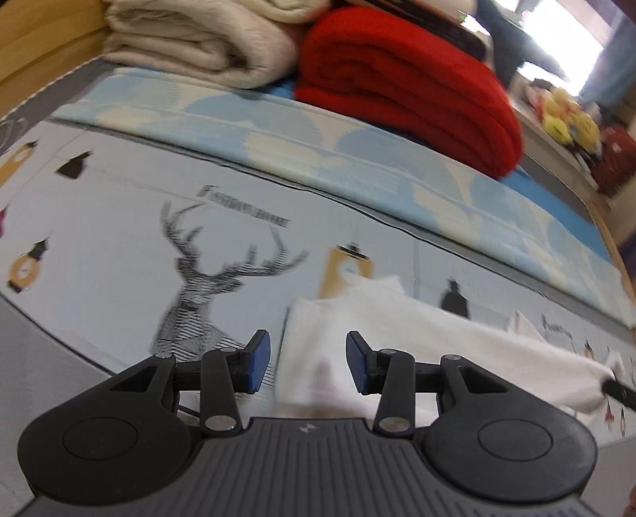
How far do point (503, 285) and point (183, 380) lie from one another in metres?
0.537

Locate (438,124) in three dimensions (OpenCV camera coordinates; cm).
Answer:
(29.1, -31.7, 56.5)

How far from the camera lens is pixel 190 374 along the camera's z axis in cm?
8.8

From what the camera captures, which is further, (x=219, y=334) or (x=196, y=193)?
(x=196, y=193)

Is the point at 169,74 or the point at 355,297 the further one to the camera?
the point at 169,74

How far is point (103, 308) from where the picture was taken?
0.864 feet

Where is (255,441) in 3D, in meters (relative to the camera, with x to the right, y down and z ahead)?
(-0.011, 0.037, 0.055)

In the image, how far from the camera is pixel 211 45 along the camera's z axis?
0.486 metres

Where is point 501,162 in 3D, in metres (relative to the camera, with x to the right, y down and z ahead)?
(0.469, -0.252, 0.576)

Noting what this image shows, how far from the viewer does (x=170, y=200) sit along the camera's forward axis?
36.1 centimetres

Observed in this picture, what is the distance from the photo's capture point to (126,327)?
26.2 centimetres

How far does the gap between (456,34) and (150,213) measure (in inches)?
28.32

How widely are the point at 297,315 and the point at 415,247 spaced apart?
22.6 cm

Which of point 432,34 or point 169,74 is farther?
point 169,74

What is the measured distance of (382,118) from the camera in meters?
0.590

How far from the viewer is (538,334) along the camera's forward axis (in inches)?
15.57

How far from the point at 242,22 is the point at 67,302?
0.572 meters

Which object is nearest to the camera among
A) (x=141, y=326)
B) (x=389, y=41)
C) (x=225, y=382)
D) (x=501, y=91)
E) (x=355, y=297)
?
(x=225, y=382)

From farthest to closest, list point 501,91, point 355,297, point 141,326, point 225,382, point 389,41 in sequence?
1. point 501,91
2. point 389,41
3. point 355,297
4. point 141,326
5. point 225,382

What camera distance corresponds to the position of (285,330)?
0.312 m

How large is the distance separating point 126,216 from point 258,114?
33.2 centimetres

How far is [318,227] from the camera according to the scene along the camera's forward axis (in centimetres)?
40.3

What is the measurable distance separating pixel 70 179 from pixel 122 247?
18.1 cm
